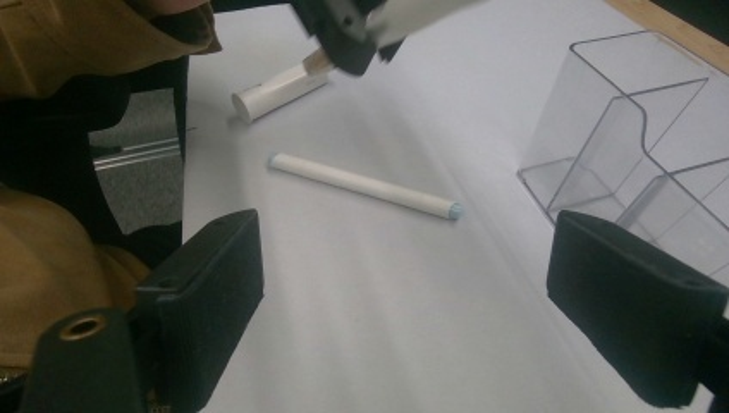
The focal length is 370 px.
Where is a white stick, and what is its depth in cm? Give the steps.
Pixel: (361, 184)
Endpoints: (273, 158), (459, 213)
Apparent span = √((459 - 273)² + (213 - 158)²) = 194 px
Physical span ≈ 14.1 cm
Depth = focal length · physical span / apparent span = 370 · 14.1 / 194 = 26.9 cm
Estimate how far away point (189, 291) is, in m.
0.065
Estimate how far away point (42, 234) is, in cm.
22.6
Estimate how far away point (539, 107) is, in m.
0.335
